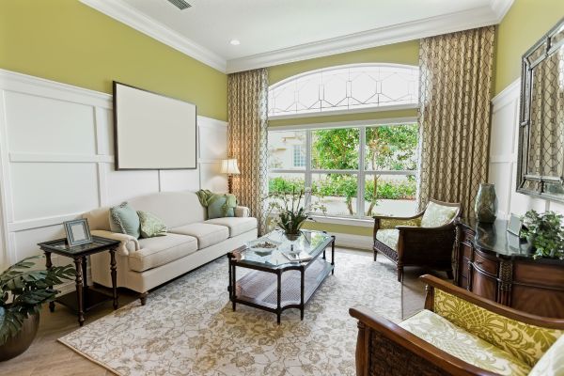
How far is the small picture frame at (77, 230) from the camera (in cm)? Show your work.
Edges: (74, 219), (80, 245)
True span ≈ 25.0 cm
Span in the image = √((80 - 74)² + (245 - 219)²) = 27 px
Focal length ≈ 270 px
Depth = focal length × true span / span in the image = 270 × 25.0 / 27 = 250.0 cm
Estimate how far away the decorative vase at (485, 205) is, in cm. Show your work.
Edges: (486, 183), (484, 223)
True span ≈ 37.6 cm
Span in the image = √((486 - 484)² + (223 - 183)²) = 40 px
Depth = focal length × true span / span in the image = 270 × 37.6 / 40 = 253.8 cm
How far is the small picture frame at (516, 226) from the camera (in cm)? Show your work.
Edges: (514, 214), (514, 235)
True span ≈ 16.4 cm
Span in the image = 235 - 214 = 21 px
Depth = focal length × true span / span in the image = 270 × 16.4 / 21 = 210.9 cm
